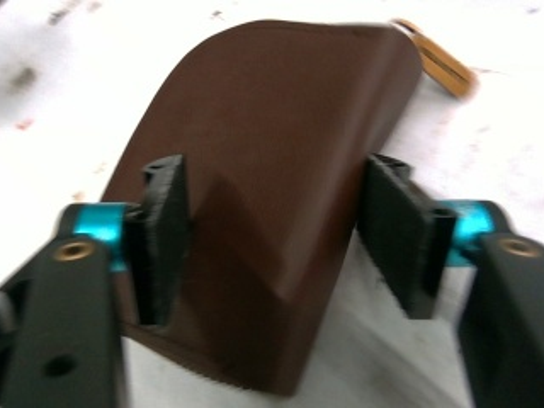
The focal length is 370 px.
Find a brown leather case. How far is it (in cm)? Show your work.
Position in the image: (277, 104)
Edge pixels: (173, 358), (306, 23)
Span in the image = √((306 − 173)² + (358 − 23)²) = 360 px
Physical span ≈ 11.0 cm
Distance = focal length × physical span ÷ span in the image = 370 × 11.0 ÷ 360 = 11.3 cm
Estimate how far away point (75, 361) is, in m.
0.046
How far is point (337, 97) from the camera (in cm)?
10.2
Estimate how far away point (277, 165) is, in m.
0.102
